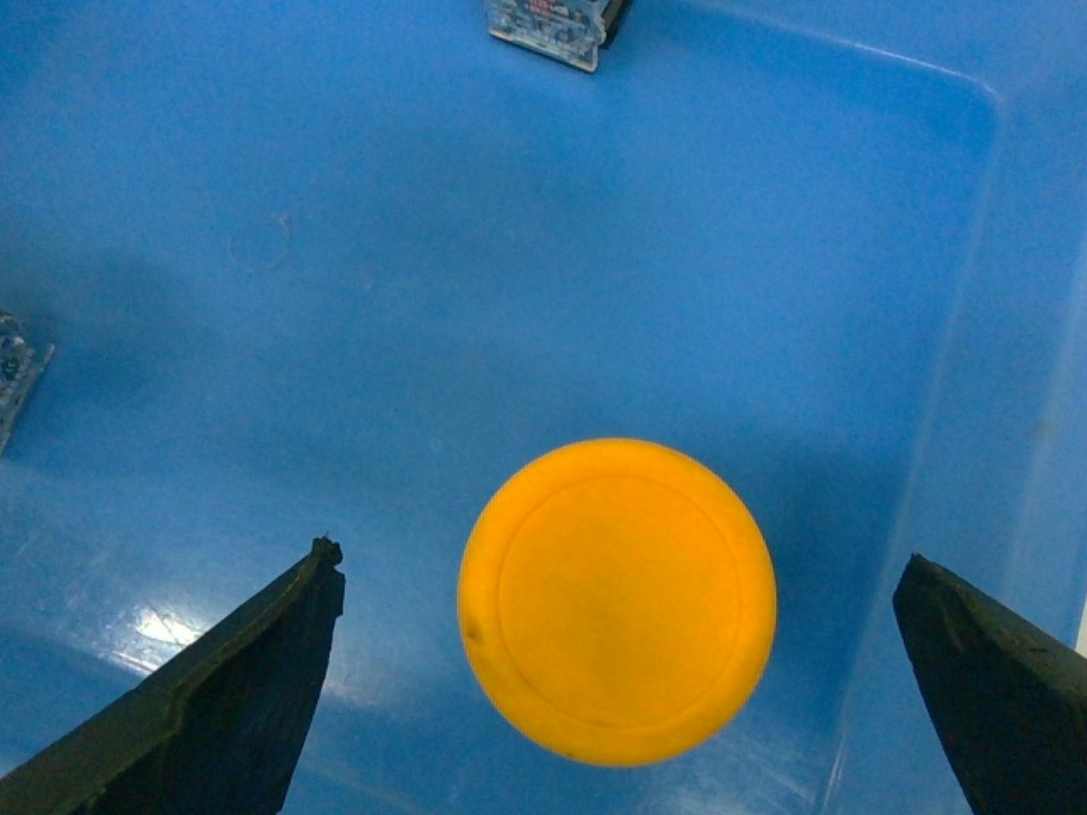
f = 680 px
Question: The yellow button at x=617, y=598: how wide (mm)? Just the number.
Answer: 38

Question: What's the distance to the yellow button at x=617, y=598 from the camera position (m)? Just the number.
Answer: 0.079

